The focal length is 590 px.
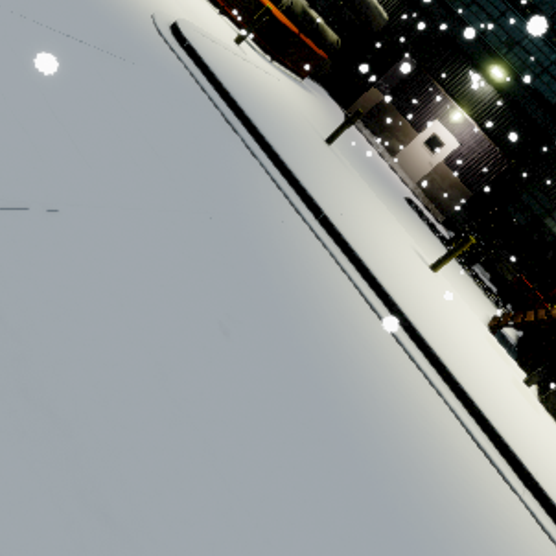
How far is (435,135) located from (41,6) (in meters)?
19.9

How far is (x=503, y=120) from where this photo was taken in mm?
21250

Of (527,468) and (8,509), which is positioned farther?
(527,468)

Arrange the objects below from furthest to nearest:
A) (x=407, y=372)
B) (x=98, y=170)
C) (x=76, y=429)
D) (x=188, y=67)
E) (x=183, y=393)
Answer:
(x=188, y=67) → (x=407, y=372) → (x=98, y=170) → (x=183, y=393) → (x=76, y=429)

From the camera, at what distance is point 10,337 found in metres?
3.57

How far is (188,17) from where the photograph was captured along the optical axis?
13.4 m

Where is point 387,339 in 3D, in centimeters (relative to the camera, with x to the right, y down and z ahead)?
(162, 84, 882)

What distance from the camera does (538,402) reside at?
12.8 metres

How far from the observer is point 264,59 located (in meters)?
17.1

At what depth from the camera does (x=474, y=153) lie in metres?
23.7

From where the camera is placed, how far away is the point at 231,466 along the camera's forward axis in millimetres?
4348

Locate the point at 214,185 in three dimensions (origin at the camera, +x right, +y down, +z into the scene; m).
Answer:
(-0.82, -1.26, 7.63)

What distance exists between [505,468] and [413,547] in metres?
3.84

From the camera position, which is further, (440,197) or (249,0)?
(440,197)

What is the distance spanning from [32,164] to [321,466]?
3494mm

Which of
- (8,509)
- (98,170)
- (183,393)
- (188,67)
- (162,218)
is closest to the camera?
(8,509)

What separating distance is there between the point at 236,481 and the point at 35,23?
5.62 m

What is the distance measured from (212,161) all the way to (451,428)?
4.96m

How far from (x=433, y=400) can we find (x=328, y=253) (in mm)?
2665

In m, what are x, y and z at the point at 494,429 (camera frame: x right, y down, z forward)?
(3.21, 2.16, 9.02)

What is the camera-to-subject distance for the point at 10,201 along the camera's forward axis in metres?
4.32

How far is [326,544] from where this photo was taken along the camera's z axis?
4627 mm

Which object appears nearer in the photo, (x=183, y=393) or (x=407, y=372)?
(x=183, y=393)
